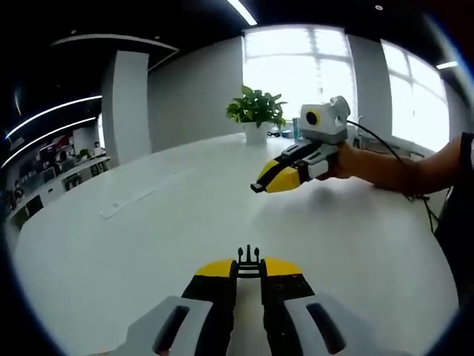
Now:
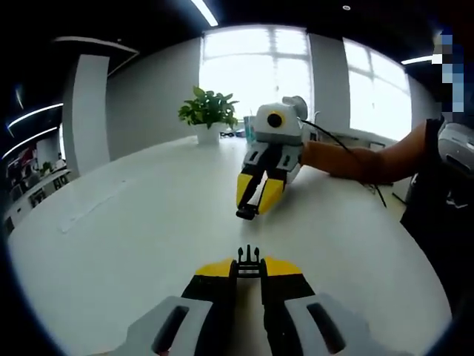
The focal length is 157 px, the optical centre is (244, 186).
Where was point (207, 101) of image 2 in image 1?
[256, 100]
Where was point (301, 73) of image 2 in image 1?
[343, 75]
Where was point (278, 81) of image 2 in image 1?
[321, 83]
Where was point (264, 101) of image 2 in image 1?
[308, 102]
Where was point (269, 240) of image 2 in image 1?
[326, 241]
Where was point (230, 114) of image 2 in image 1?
[279, 115]
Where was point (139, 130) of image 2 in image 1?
[183, 124]
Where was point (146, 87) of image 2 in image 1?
[189, 84]
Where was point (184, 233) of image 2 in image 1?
[245, 228]
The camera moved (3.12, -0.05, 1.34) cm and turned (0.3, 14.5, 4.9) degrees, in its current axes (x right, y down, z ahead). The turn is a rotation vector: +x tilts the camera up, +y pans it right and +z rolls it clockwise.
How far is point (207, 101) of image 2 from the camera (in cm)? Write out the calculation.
Same point in image 1: (256, 100)
Lens distortion: too large to triangulate
Estimated depth ≈ 81.9 cm
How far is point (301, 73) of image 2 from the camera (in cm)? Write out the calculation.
Same point in image 1: (343, 75)
Lens distortion: too large to triangulate
Estimated depth ≈ 181.3 cm
